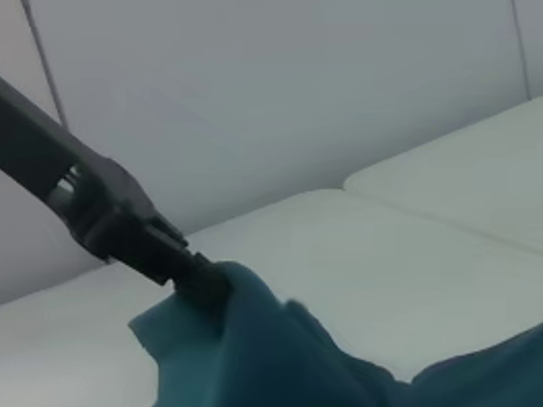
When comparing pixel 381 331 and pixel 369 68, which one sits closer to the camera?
pixel 381 331

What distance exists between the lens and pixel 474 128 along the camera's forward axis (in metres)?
1.014

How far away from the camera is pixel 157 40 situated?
0.913 meters

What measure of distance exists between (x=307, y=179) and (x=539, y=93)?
0.230 meters

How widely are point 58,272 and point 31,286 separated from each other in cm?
2.1

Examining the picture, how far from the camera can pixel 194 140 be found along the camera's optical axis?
0.944 meters

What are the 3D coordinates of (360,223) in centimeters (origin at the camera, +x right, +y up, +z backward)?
(6.2, -1.4, -86.8)

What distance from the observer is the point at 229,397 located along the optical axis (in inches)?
21.81

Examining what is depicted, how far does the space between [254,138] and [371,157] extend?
0.343 ft

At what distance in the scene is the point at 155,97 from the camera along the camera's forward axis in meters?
0.923

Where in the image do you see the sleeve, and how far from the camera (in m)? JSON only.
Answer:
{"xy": [256, 383], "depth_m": 0.557}

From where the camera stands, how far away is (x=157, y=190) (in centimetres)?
94.0

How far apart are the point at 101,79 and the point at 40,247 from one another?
129 mm

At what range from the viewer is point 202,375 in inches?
22.77

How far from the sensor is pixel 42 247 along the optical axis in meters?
0.915

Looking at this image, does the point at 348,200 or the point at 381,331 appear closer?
the point at 381,331

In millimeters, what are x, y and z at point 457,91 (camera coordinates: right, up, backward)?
(154, 93, -1030)
